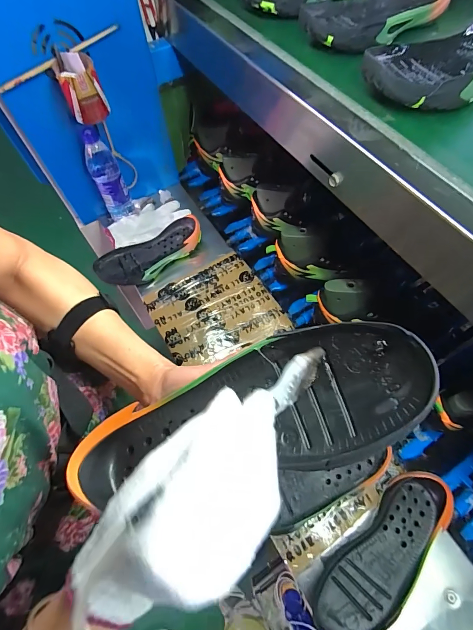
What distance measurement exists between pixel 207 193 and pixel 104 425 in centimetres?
75.0

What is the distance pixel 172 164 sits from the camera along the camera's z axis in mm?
848

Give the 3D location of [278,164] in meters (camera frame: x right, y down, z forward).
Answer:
(0.096, -0.343, 0.757)

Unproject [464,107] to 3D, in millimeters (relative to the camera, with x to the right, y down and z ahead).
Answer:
(272, -249, 397)

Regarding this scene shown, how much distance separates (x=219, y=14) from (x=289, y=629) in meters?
0.967

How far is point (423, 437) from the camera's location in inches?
23.89

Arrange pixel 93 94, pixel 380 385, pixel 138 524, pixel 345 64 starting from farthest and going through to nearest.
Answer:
pixel 93 94, pixel 345 64, pixel 380 385, pixel 138 524

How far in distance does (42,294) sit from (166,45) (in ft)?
1.953

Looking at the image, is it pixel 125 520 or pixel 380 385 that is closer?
pixel 125 520

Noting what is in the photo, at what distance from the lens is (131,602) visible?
8.13 inches

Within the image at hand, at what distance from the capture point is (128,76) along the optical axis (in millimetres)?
685

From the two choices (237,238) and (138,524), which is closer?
(138,524)

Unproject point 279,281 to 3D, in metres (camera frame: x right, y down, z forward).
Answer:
(0.101, -0.078, 0.770)

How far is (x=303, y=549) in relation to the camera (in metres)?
0.504

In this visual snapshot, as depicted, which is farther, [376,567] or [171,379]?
[376,567]

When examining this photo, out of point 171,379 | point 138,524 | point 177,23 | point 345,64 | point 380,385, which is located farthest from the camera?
point 177,23

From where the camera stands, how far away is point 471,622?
2.788 feet

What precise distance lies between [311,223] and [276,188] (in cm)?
11.3

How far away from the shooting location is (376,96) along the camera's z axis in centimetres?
40.6

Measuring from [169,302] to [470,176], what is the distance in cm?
55.0

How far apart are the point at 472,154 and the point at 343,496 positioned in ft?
1.624

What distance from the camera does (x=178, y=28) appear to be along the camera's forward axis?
645mm

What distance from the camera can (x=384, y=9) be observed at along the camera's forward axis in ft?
1.573
